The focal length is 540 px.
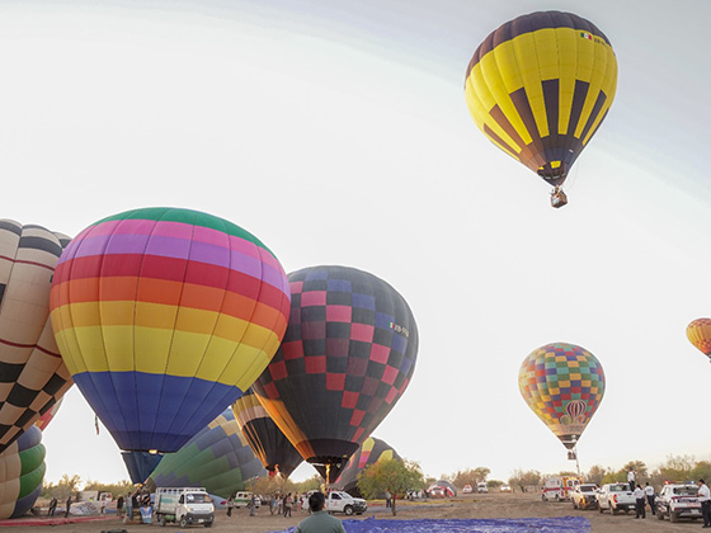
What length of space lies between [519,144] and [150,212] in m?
12.2

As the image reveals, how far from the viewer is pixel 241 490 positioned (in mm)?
30919

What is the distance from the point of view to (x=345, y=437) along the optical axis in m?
19.6

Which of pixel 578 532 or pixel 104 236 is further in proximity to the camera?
pixel 104 236

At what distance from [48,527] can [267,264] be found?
1004 centimetres

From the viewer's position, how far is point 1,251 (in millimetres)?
16069

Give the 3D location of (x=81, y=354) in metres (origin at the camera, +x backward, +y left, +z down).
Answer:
(-14.43, 7.10, 2.30)

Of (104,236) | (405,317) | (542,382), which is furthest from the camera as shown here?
(542,382)

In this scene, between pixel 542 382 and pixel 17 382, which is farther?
pixel 542 382

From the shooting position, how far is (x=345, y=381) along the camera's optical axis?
19.5 m

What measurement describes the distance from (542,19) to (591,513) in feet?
57.3

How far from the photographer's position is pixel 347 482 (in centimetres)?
3154

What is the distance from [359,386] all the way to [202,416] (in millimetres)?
6378

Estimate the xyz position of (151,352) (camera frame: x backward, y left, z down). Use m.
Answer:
(-14.04, 5.17, 2.19)

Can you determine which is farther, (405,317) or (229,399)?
(405,317)

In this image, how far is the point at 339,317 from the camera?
65.3 ft

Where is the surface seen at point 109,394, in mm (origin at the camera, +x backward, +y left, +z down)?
(-14176, 6274, 3273)

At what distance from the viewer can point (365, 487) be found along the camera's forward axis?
25.6 metres

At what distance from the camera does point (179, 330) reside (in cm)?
1424

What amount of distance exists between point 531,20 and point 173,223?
44.9ft

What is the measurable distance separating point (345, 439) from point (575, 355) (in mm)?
20534

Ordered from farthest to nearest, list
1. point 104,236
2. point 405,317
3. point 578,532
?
1. point 405,317
2. point 104,236
3. point 578,532

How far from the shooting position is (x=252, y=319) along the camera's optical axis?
15.4 metres
